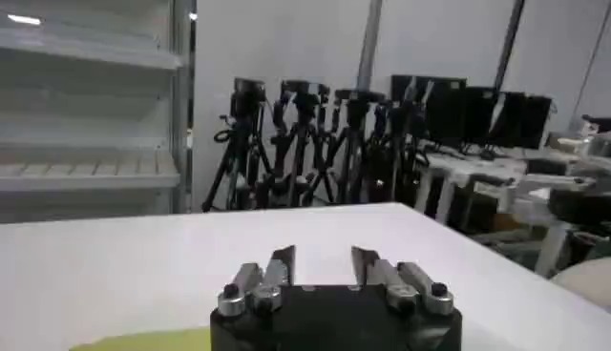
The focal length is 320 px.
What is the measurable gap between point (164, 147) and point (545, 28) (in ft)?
9.760

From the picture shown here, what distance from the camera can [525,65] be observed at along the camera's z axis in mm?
2529

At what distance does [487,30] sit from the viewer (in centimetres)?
227.2

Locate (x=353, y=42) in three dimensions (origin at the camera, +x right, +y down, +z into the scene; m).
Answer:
(0.274, -0.796, 1.824)

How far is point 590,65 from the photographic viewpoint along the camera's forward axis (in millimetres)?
2838

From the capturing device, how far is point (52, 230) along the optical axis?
47.9cm

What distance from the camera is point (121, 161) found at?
1.081 meters

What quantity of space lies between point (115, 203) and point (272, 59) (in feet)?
3.306

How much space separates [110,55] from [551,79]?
130.07 inches

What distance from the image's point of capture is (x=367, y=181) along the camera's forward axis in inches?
56.62

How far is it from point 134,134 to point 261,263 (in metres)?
1.026

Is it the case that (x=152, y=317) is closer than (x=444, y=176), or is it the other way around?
(x=152, y=317)

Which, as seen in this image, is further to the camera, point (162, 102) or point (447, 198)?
point (447, 198)

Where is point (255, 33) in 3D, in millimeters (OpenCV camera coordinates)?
(-254, -725, 1562)

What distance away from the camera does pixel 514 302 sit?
0.449 m

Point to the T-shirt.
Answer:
[143, 340]

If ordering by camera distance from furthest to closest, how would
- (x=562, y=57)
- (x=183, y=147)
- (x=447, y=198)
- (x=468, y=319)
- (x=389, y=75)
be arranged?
(x=562, y=57) → (x=389, y=75) → (x=447, y=198) → (x=183, y=147) → (x=468, y=319)

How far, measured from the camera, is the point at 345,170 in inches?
60.99
